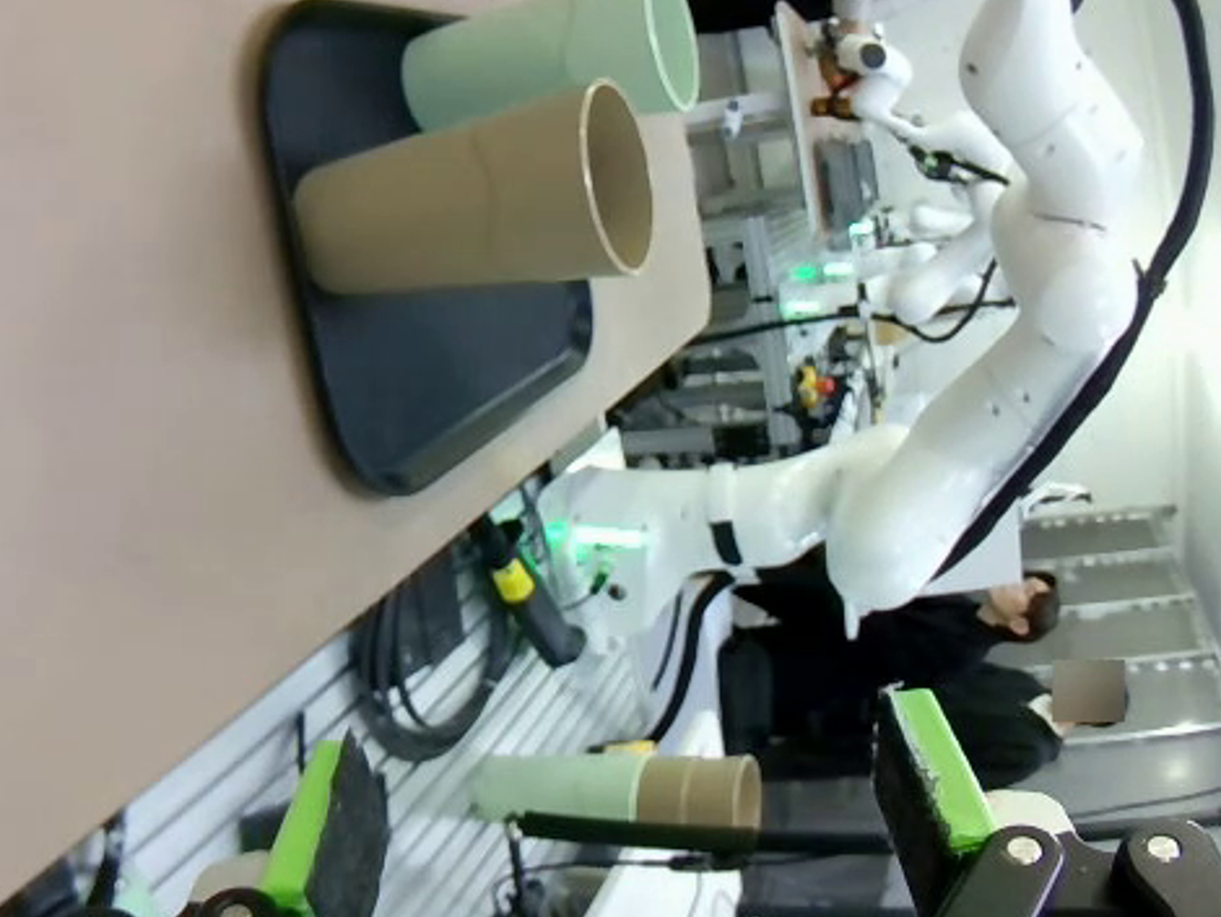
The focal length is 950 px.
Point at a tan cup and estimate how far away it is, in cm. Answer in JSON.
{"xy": [528, 196], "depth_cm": 37.5}
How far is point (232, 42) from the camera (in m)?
0.40
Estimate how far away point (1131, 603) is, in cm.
413.5
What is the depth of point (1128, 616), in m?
4.06
